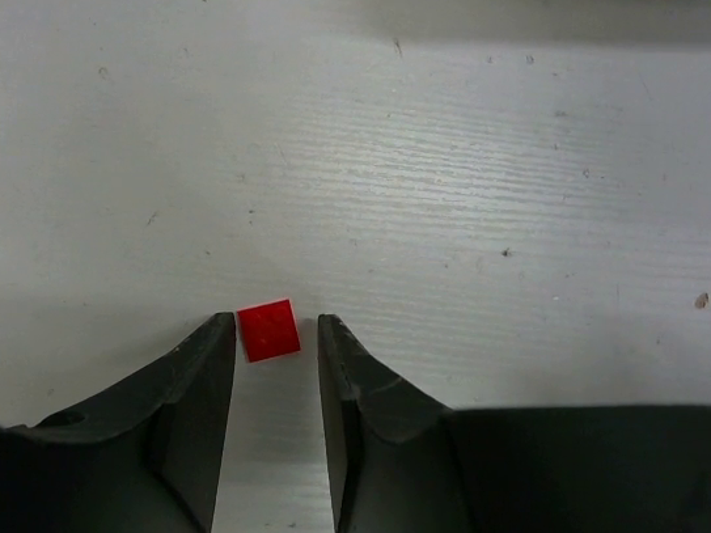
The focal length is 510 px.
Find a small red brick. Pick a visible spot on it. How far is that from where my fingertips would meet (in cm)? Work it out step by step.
Where the fingertips would meet: at (283, 324), depth: about 14.9 cm
Small red brick: at (266, 325), depth: about 15.2 cm
Forward = object depth - fingertip depth = 15.2 - 14.9 = 0.3 cm
Right of the fingertips: about -0.5 cm
Down from the fingertips: about 0.1 cm
Distance = sqrt(forward^2 + right^2 + down^2) = sqrt(0.3^2 + (-0.5)^2 + 0.1^2) = 0.6 cm
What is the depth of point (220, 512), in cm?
15.3
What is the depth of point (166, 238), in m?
0.15
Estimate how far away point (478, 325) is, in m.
0.16
